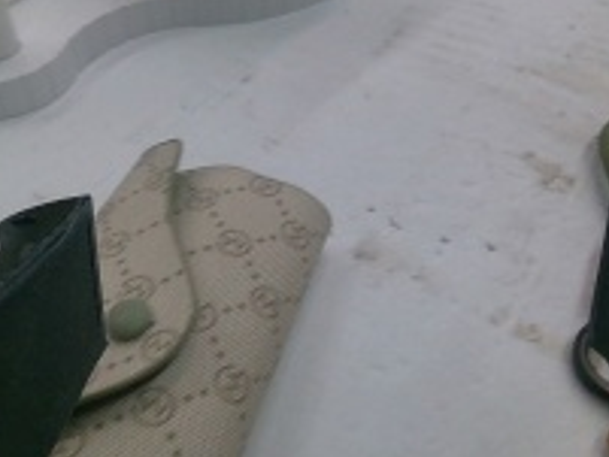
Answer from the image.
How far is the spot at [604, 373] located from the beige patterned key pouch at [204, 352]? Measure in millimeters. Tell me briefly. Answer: About 104 millimetres, straight-line.
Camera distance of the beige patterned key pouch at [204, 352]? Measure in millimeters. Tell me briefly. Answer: About 145 millimetres from the camera.
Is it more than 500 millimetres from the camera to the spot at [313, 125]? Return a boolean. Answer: false
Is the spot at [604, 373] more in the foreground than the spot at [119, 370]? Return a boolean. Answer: false
